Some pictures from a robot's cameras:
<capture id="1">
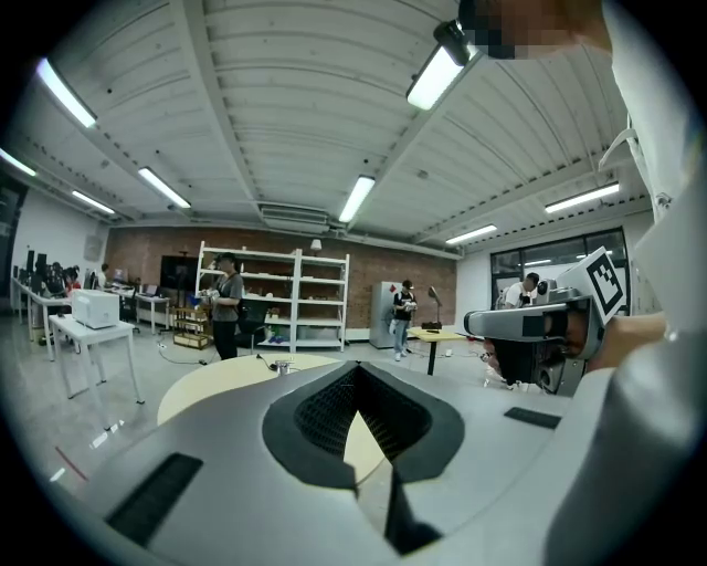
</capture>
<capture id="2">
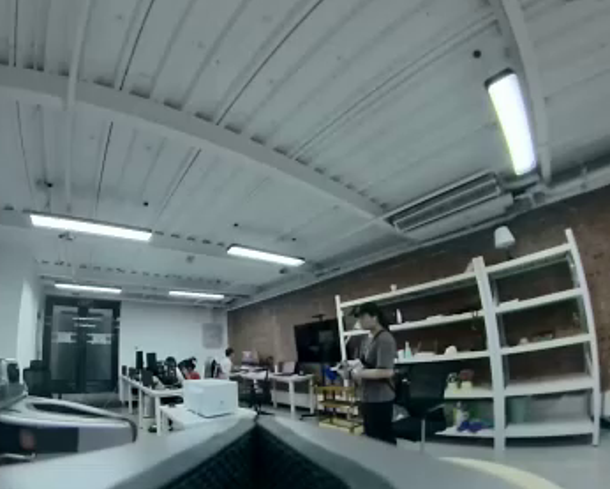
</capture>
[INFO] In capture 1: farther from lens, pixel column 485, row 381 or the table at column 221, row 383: pixel column 485, row 381
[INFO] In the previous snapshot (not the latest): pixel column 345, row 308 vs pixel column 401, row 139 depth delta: 185 cm
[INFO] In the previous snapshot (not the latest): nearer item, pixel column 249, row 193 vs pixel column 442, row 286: pixel column 249, row 193
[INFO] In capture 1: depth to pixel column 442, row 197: 245 cm
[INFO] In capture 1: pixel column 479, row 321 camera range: 14 cm
